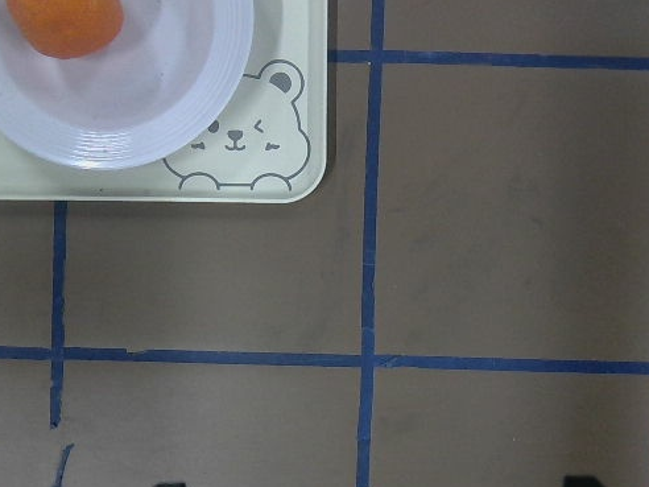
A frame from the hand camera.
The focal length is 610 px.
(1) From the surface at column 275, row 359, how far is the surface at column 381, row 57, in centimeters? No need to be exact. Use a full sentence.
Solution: The Euclidean distance from the surface at column 275, row 359 to the surface at column 381, row 57 measures 25 cm.
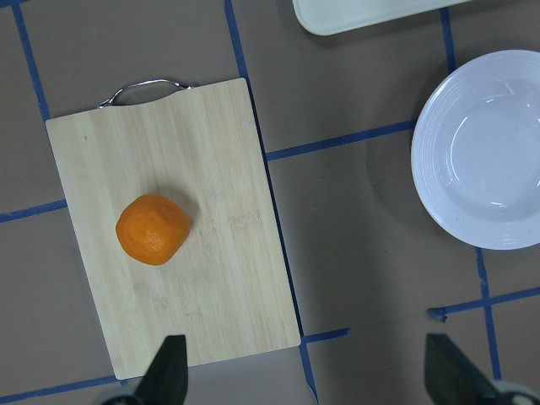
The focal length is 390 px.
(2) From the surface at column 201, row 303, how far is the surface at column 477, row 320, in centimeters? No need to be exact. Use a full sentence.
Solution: The Euclidean distance from the surface at column 201, row 303 to the surface at column 477, row 320 measures 35 cm.
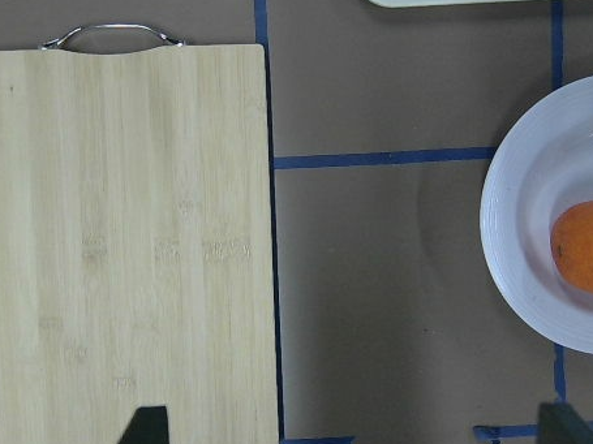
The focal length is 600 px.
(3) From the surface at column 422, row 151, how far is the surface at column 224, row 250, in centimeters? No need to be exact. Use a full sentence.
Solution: The Euclidean distance from the surface at column 422, row 151 to the surface at column 224, row 250 measures 18 cm.
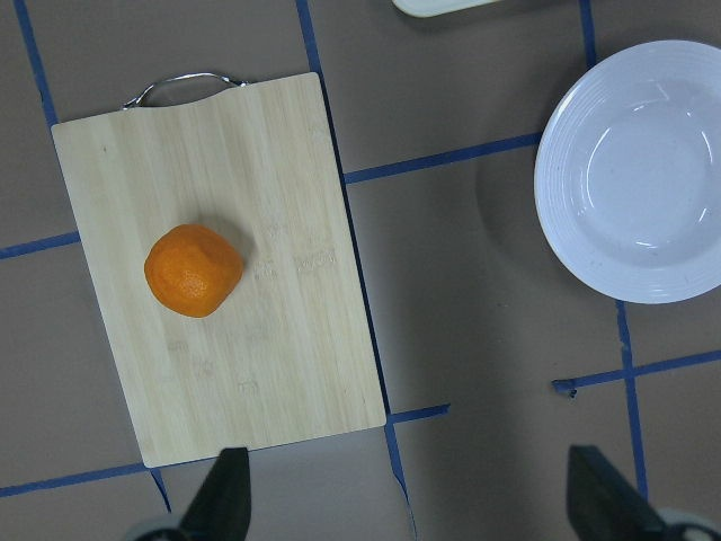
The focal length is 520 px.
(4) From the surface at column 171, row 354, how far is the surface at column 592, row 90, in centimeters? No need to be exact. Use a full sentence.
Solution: The Euclidean distance from the surface at column 171, row 354 to the surface at column 592, row 90 measures 44 cm.
